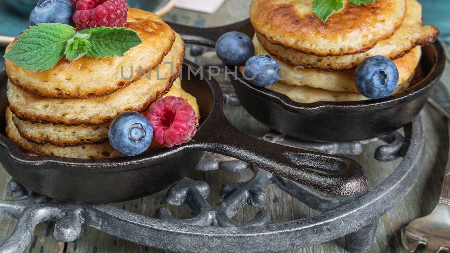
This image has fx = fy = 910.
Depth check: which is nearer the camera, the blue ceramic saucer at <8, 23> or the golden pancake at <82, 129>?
The golden pancake
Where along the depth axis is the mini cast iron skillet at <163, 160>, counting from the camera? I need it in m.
Approx. 0.364 metres
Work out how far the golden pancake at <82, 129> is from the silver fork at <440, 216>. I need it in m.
Approx. 0.164 metres
